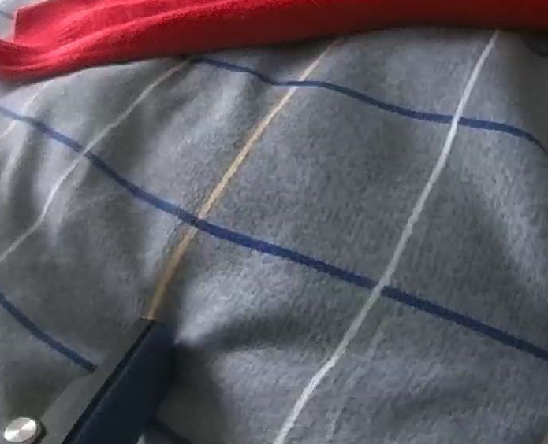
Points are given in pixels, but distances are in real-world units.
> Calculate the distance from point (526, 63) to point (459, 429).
10.9 cm
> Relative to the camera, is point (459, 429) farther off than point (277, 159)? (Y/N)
N
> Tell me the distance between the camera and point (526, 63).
12.7 cm
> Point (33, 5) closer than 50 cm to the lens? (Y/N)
Y
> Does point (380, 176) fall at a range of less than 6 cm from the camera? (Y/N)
N
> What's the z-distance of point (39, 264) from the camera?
11.7 cm
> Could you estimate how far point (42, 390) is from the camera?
9.7 cm
